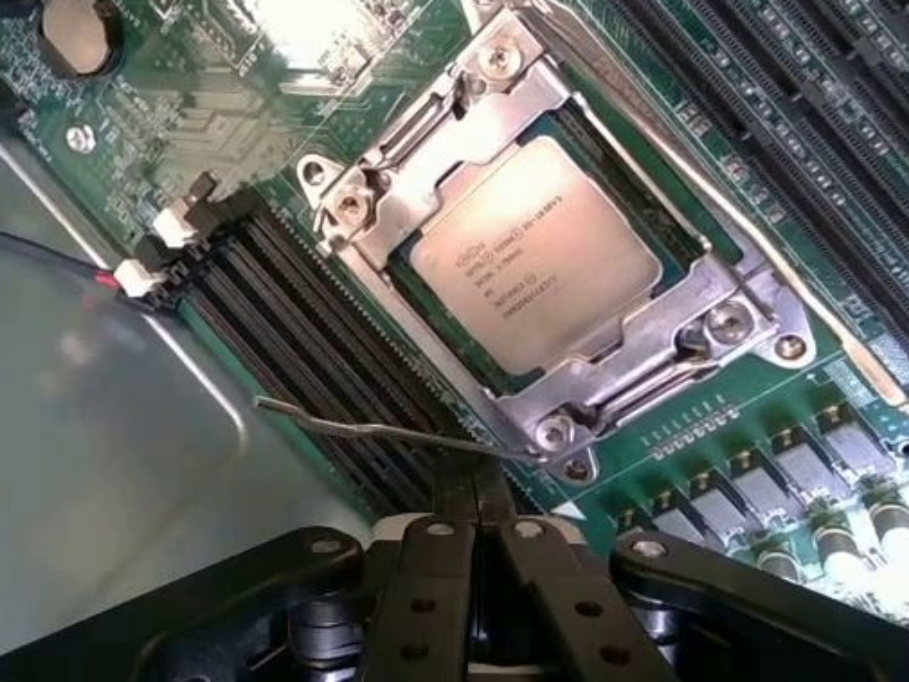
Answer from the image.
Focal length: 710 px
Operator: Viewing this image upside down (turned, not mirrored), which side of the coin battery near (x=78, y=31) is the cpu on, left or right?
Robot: left
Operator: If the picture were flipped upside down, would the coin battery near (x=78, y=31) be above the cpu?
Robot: no
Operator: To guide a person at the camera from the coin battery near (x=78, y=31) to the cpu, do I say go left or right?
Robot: right
